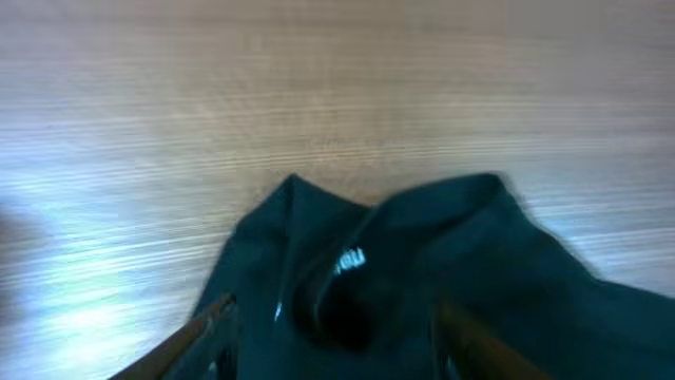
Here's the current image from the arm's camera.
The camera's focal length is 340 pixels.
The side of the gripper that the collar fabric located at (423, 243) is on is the right.
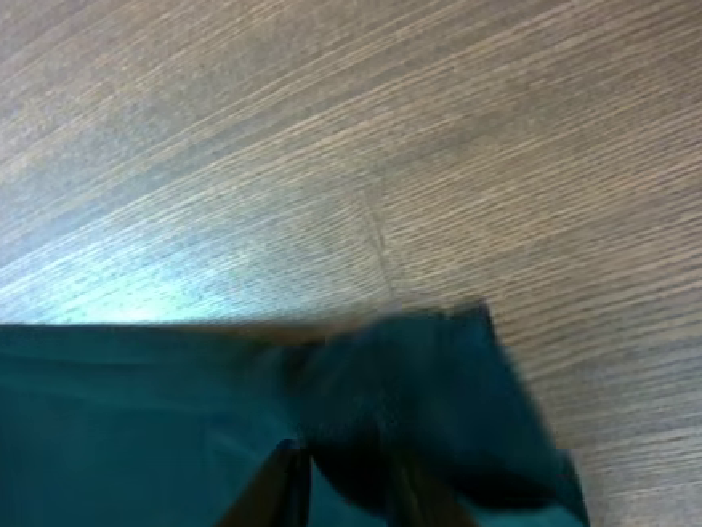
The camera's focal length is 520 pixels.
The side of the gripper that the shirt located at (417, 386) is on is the right.
